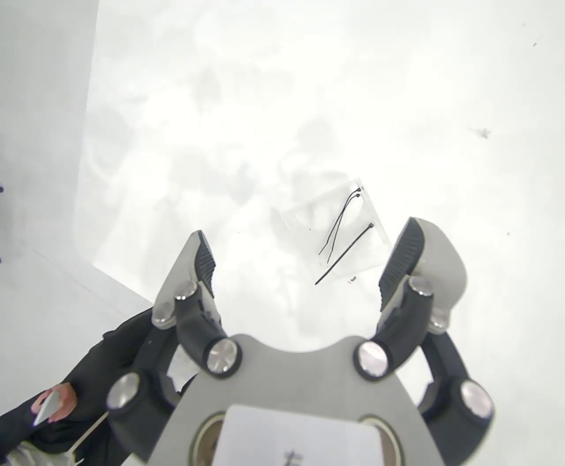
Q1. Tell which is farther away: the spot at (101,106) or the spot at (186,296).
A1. spot at (101,106)

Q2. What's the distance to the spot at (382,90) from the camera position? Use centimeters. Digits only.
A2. 21

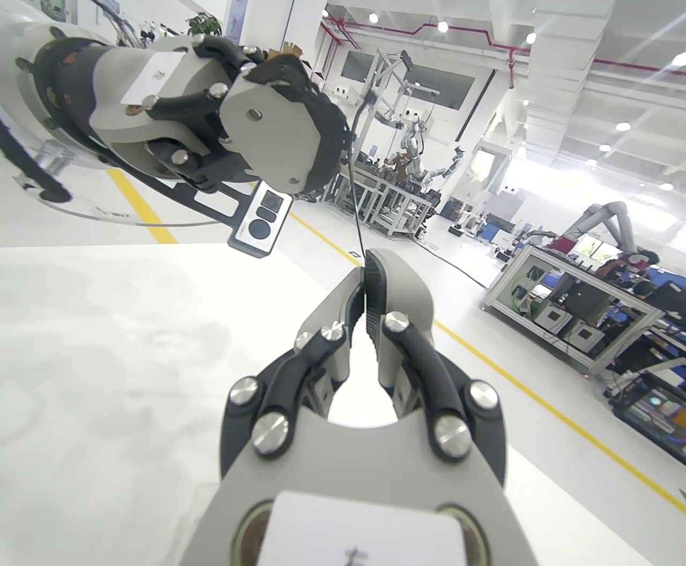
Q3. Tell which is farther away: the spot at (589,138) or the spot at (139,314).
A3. spot at (589,138)

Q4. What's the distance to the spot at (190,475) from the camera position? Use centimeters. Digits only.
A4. 19

